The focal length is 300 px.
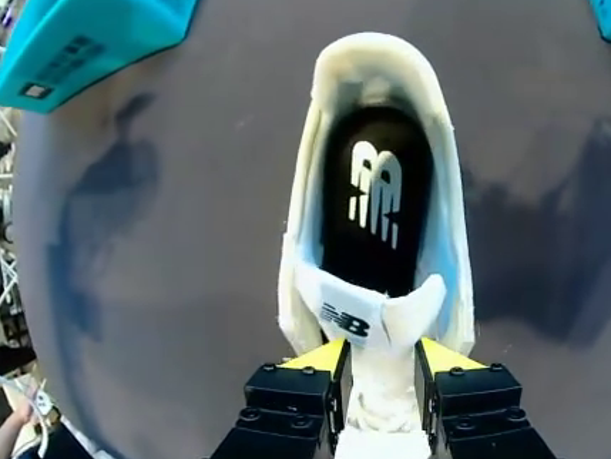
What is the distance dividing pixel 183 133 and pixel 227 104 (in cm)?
5.1

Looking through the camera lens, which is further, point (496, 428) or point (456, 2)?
point (456, 2)

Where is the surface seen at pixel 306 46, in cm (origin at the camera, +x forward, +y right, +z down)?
(21.0, -0.7, -14.6)

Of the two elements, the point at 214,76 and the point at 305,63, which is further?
the point at 214,76

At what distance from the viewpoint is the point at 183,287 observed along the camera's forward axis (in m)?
0.26

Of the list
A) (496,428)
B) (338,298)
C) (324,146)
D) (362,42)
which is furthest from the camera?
(324,146)

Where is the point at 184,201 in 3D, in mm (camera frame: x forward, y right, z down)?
(252, -109, -24)

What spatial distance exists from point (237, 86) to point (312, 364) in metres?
0.22

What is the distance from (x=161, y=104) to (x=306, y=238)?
0.749 ft

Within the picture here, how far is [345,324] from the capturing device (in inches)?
4.40

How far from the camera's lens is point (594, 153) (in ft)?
0.49

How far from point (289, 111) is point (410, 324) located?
17.7 cm

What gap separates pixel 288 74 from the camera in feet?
0.71

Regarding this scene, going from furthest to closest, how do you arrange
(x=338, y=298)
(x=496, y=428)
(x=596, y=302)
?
(x=596, y=302), (x=338, y=298), (x=496, y=428)

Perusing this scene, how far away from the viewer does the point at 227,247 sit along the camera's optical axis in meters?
0.24

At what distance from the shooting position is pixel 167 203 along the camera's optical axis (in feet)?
0.85

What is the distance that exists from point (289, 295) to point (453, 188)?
0.260ft

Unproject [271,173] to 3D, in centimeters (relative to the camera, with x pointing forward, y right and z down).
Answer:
(22.5, -2.7, -4.2)

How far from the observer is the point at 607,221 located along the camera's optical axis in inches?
5.86

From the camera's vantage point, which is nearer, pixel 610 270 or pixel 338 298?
pixel 338 298

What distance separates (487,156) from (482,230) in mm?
54

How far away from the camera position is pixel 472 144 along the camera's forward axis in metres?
0.18

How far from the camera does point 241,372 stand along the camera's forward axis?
252 mm
